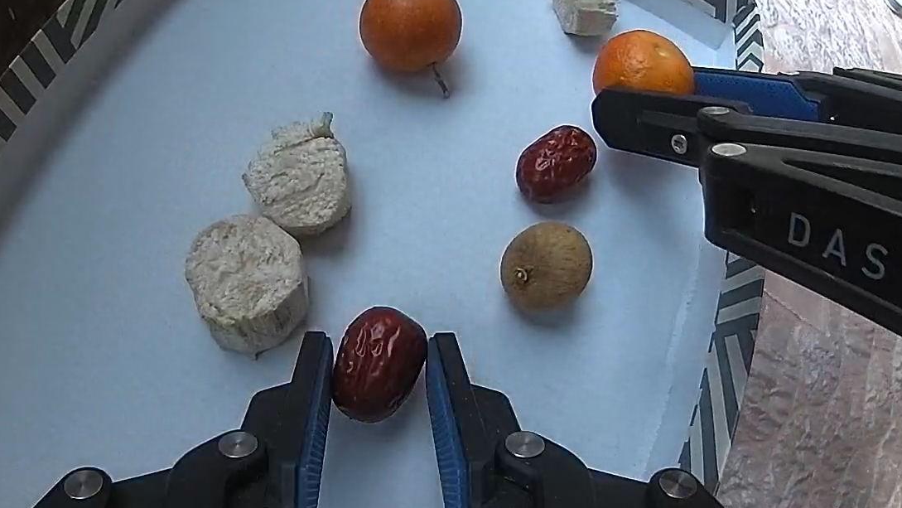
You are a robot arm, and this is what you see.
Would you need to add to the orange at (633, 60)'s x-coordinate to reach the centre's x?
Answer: no
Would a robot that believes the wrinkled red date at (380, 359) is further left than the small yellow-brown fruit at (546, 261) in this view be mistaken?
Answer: no
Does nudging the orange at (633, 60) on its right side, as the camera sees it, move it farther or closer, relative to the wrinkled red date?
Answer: closer
